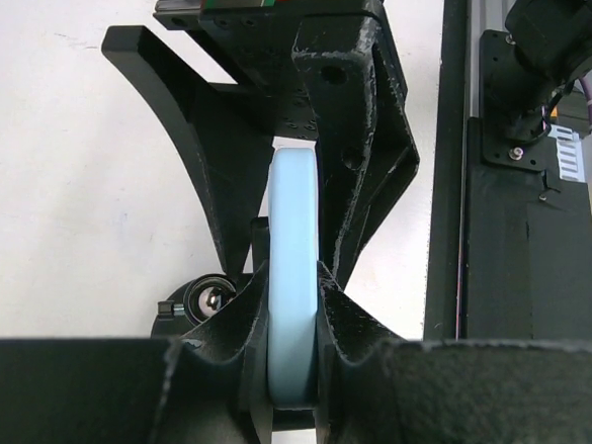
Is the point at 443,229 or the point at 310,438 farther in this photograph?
the point at 443,229

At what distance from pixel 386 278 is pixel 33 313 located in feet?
1.054

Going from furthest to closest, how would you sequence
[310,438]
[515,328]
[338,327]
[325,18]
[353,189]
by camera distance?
1. [515,328]
2. [310,438]
3. [353,189]
4. [325,18]
5. [338,327]

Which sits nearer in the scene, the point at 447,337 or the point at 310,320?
the point at 310,320

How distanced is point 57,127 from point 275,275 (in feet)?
1.368

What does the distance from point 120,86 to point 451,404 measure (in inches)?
19.43

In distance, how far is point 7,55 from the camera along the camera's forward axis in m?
0.452

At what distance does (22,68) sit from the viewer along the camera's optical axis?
447 millimetres

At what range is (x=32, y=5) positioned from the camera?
0.482 m

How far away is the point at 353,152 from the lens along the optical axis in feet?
0.464

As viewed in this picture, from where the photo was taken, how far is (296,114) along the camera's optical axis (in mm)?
186

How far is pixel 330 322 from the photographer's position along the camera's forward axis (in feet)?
0.290

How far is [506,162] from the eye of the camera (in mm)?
425

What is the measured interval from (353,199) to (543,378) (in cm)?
12.2

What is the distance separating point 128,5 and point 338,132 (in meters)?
0.483

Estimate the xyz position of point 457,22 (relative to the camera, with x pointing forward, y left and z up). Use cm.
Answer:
(52.0, -21.4, 26.4)

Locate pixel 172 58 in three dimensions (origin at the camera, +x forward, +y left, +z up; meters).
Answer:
(0.146, 0.046, 0.060)

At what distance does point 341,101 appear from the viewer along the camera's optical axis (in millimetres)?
123

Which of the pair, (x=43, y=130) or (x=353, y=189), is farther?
(x=43, y=130)

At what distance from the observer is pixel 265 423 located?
0.301ft

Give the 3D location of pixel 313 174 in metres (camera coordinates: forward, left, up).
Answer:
(0.120, -0.005, 0.014)

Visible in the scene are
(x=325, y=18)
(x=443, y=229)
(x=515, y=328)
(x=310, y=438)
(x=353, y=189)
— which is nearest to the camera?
(x=325, y=18)

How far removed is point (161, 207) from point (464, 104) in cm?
36.5
